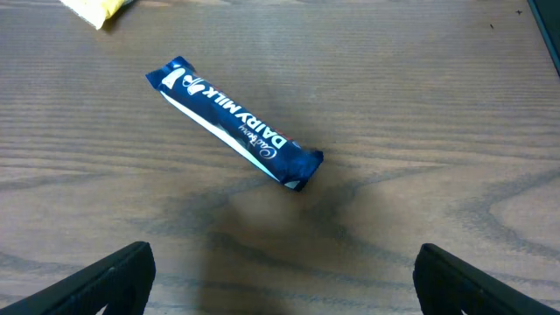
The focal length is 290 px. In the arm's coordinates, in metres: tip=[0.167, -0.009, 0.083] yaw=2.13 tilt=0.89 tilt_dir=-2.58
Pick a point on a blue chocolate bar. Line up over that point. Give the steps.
Blue chocolate bar: pixel (290, 163)
Going straight down, the gripper lands at: (279, 273)
Error right in the picture: about 0.007 m
Error up in the picture: about 0.068 m
Picture right, in the arm's axes = (cos(yaw), sin(yaw)) = (cos(2.13), sin(2.13)) = (-0.531, 0.848)
Picture up, in the arm's axes = (-sin(yaw), cos(yaw)) = (-0.848, -0.531)
Move = error right * picture right + error up * picture up = 0.007 * (-0.531, 0.848) + 0.068 * (-0.848, -0.531) = (-0.061, -0.030) m
Target = tip + move = (0.167, -0.009) + (-0.061, -0.030) = (0.106, -0.039) m
Length of the move = sqrt((-0.061)^2 + (-0.030)^2) = 0.068 m
Already lined up (within 0.02 m)? 0.068 >= 0.02, so no
